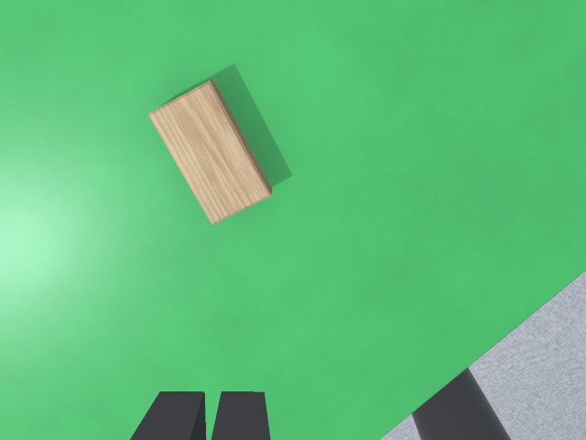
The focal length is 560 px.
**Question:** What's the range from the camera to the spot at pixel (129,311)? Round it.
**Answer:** Approximately 12 inches.

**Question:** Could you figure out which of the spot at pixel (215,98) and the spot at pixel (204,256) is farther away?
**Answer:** The spot at pixel (204,256).

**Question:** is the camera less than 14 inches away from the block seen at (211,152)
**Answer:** Yes.

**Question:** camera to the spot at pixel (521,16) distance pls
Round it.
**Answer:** Approximately 11 inches.

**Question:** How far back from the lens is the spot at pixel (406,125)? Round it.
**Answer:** Approximately 11 inches.

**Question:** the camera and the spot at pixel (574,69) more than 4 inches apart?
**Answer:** Yes.

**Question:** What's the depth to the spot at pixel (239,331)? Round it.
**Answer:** Approximately 13 inches.

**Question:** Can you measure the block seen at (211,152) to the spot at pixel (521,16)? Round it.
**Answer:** Approximately 6 inches.

